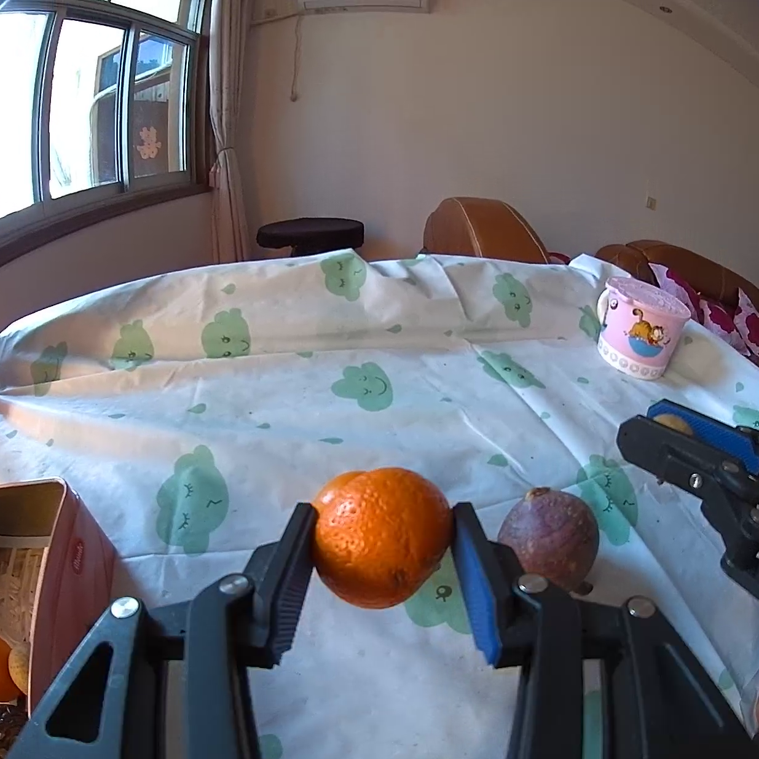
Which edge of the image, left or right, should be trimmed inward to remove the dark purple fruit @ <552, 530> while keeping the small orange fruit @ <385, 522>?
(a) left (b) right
b
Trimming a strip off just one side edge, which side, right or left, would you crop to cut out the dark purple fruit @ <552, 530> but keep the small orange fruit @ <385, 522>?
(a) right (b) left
a
